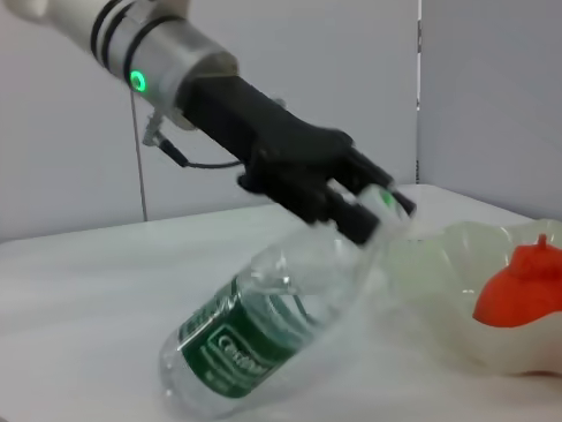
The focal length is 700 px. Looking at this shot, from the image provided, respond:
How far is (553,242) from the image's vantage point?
593mm

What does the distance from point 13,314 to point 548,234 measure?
0.466m

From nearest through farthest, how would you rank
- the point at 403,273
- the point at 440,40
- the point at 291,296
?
the point at 291,296 → the point at 403,273 → the point at 440,40

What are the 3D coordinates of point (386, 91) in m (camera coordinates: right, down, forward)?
(0.148, -0.168, 0.992)

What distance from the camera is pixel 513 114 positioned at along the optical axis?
2.788ft

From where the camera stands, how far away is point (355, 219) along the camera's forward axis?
15.35 inches

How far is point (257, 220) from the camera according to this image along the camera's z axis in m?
0.881

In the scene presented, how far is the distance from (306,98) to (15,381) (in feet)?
1.898

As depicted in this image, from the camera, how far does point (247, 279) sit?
401 millimetres

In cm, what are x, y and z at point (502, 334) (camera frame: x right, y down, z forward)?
(13.7, 7.7, 43.9)

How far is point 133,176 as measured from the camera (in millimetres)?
890

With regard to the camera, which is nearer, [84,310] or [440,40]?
[84,310]

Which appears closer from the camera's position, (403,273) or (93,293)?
(403,273)

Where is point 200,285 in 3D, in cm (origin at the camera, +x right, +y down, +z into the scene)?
(-7.7, 7.1, 66.5)

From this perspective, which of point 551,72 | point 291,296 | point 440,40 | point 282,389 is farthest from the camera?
point 440,40

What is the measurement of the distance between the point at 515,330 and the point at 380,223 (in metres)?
0.118

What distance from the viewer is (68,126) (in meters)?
0.845

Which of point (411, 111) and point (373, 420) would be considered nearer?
point (373, 420)

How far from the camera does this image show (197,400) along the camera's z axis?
0.423 metres

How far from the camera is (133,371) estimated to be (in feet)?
1.631

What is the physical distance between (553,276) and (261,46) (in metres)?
0.545

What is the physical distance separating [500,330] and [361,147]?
586 mm

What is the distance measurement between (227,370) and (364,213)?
0.122 meters
